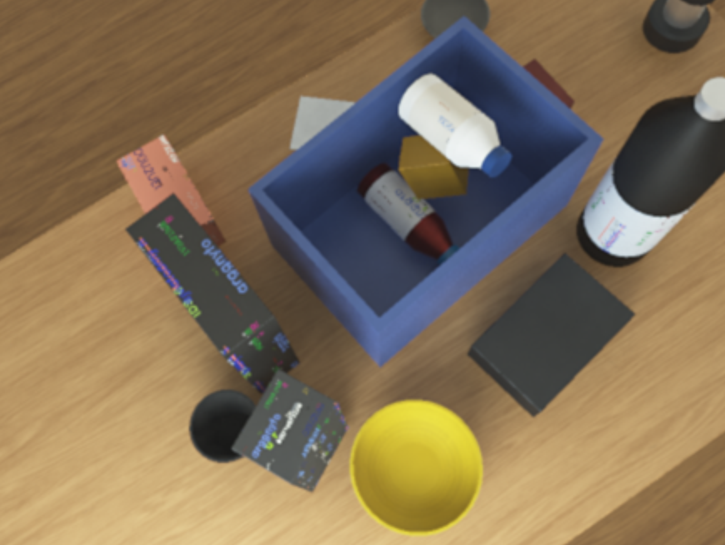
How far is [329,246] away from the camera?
93.3cm

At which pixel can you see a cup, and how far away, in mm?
(219, 423), 868 mm

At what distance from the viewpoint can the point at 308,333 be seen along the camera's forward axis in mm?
904

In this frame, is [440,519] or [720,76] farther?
[720,76]

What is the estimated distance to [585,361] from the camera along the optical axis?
32.90 inches

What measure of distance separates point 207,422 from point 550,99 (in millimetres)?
498

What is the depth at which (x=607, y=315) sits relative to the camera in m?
0.851

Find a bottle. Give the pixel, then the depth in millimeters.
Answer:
(406, 213), 890 millimeters

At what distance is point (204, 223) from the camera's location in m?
0.869

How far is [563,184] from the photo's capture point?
81.9cm

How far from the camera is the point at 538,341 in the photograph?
0.844 m

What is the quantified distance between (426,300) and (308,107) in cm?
35.2

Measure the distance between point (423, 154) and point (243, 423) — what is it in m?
0.363

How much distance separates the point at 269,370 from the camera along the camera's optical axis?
82.6cm

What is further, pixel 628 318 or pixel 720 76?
pixel 720 76

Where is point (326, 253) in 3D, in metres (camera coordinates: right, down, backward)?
(-0.044, -0.023, -0.931)

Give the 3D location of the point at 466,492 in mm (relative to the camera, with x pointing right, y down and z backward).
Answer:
(109, 231, -816)

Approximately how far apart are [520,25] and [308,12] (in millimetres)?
1061

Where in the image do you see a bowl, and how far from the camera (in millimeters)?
(453,9), 1030 millimeters

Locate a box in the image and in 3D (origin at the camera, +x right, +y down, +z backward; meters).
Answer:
(550,335), at (0.203, 0.068, -0.846)
